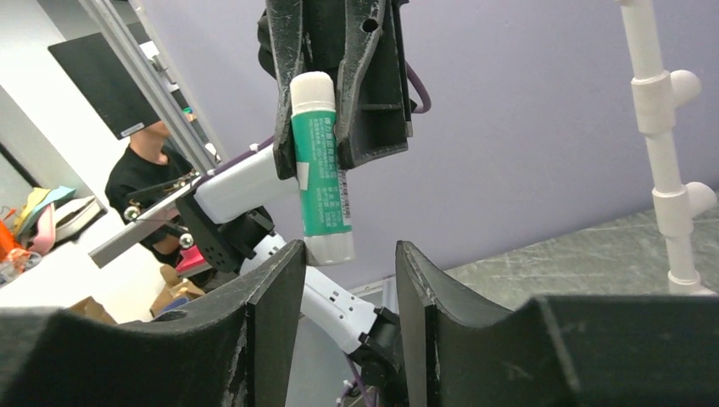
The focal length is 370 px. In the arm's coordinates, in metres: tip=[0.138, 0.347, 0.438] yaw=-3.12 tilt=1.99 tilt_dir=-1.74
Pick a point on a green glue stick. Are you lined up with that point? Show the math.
Green glue stick: pixel (320, 175)
Where the gripper would land, going straight down: (351, 247)
Offset right in the picture: about 0.001 m
Offset up in the picture: about 0.001 m
Picture right, in the arm's axes = (cos(yaw), sin(yaw)) = (cos(-3.12), sin(-3.12)) = (-1.000, -0.022)
Picture up, in the arm's axes = (-sin(yaw), cos(yaw)) = (0.022, -1.000)
Move = offset right * picture right + offset up * picture up = 0.001 * (-1.000, -0.022) + 0.001 * (0.022, -1.000) = (-0.001, -0.001) m
Target = tip + move = (0.138, 0.347) + (-0.001, -0.001) = (0.137, 0.346) m
Length of the move = sqrt((-0.001)^2 + (-0.001)^2) = 0.001 m
Lined up (within 0.02 m)? 0.001 < 0.02, so yes
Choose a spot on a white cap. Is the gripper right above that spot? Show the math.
White cap: pixel (310, 85)
Where the gripper would land, going straight down: (351, 247)
Offset right in the picture: about 0.009 m, ignoring height (the point only appears left of the landing spot because of the viewpoint)
Offset up in the picture: about 0.018 m
Picture right, in the arm's axes = (cos(yaw), sin(yaw)) = (cos(-3.12), sin(-3.12)) = (-1.000, -0.022)
Picture up, in the arm's axes = (-sin(yaw), cos(yaw)) = (0.022, -1.000)
Move = offset right * picture right + offset up * picture up = 0.009 * (-1.000, -0.022) + 0.018 * (0.022, -1.000) = (-0.009, -0.018) m
Target = tip + move = (0.138, 0.347) + (-0.009, -0.018) = (0.129, 0.329) m
Length of the move = sqrt((-0.009)^2 + (-0.018)^2) = 0.02012 m
Lined up (within 0.02 m)? 0.02012 >= 0.02, so no
